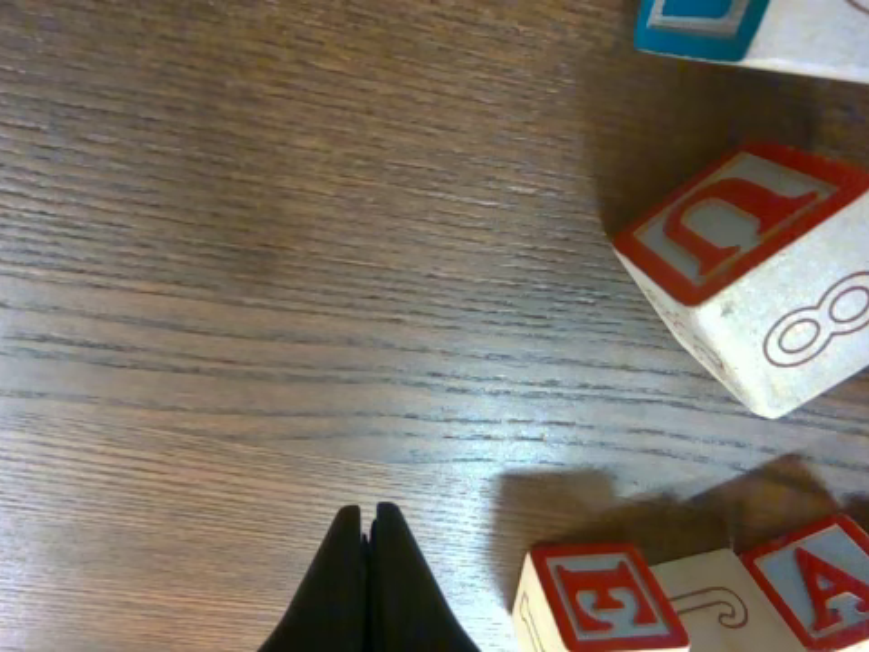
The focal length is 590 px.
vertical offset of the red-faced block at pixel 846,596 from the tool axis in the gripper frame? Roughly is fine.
0.05 meters down
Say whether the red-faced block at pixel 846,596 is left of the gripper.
No
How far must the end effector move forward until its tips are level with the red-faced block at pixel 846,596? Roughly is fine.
0.03 meters
